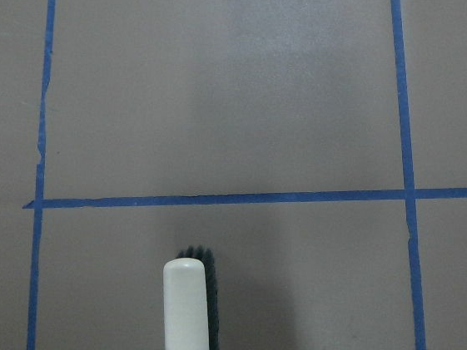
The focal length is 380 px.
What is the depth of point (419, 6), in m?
0.414
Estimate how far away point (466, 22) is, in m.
0.406
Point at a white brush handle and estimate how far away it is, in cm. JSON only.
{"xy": [184, 277], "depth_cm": 34.7}
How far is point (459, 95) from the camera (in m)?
0.397
